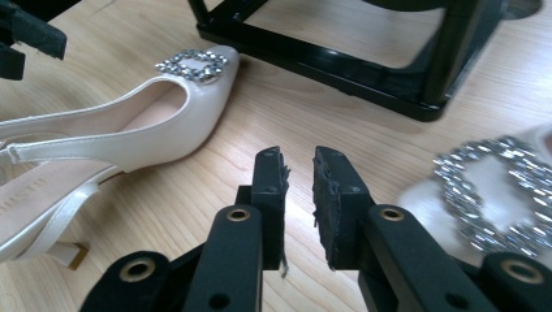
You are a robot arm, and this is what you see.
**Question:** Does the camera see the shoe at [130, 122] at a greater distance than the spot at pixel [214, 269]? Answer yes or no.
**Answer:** Yes

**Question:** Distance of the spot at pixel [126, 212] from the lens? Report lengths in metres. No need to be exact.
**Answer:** 0.21 metres

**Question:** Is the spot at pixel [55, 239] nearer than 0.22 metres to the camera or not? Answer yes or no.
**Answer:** Yes

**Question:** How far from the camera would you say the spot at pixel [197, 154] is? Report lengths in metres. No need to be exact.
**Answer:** 0.23 metres

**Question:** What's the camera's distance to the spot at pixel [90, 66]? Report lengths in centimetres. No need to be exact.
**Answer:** 34 centimetres

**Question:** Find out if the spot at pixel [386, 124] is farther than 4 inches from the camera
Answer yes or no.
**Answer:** Yes

